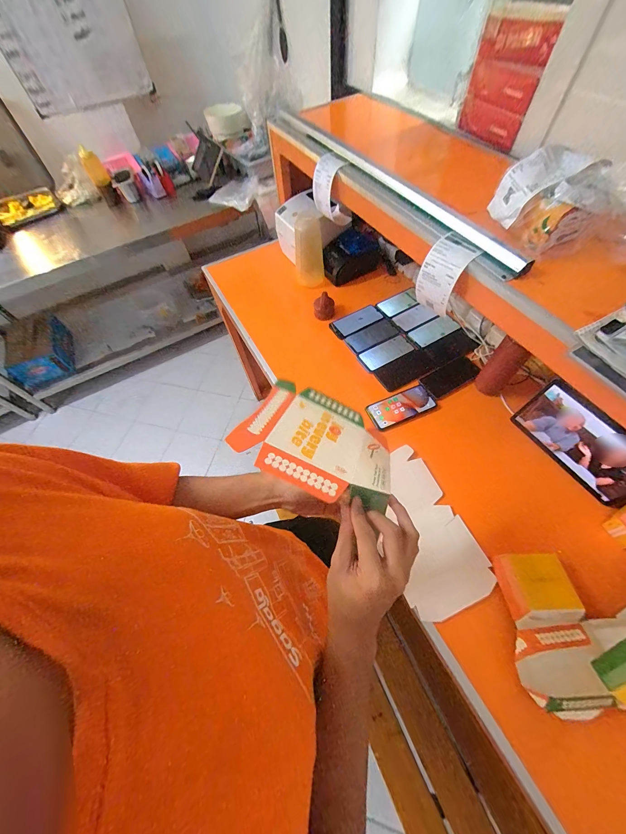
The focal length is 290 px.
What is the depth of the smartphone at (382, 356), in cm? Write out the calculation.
Opposite edges: (363, 366), (409, 341)
Physical size parallel to the image plane ≈ 15.2 cm
Apparent size = √((409 - 363)² + (366 - 341)²) = 52 px
Distance = focal length × physical size / apparent size = 290 × 15.2 / 52 = 84.8 cm
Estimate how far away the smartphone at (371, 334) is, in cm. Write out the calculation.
Opposite edges: (349, 348), (394, 325)
Physical size parallel to the image plane ≈ 15.2 cm
Apparent size = √((394 - 349)² + (348 - 325)²) = 51 px
Distance = focal length × physical size / apparent size = 290 × 15.2 / 51 = 86.4 cm
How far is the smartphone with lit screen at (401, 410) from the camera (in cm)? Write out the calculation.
Opposite edges: (372, 421), (431, 395)
Physical size parallel to the image plane ≈ 16.8 cm
Apparent size = √((431 - 372)² + (421 - 395)²) = 64 px
Distance = focal length × physical size / apparent size = 290 × 16.8 / 64 = 76.1 cm
